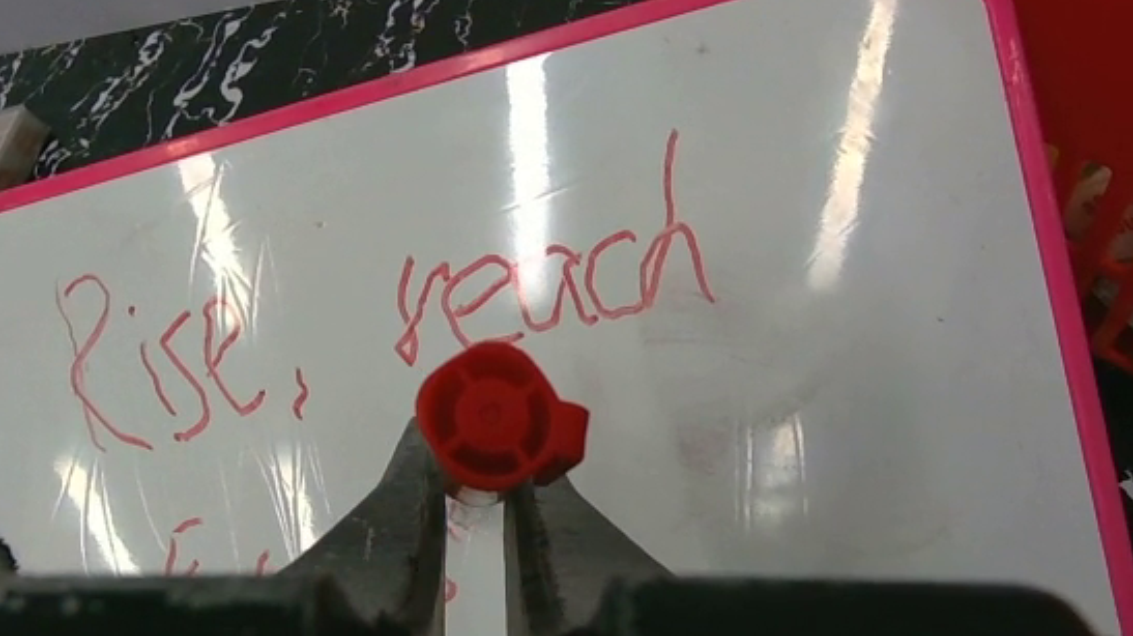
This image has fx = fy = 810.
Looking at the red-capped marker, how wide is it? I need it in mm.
17mm
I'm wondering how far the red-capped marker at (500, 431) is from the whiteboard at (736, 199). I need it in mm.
147mm
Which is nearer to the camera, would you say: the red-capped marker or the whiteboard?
the red-capped marker
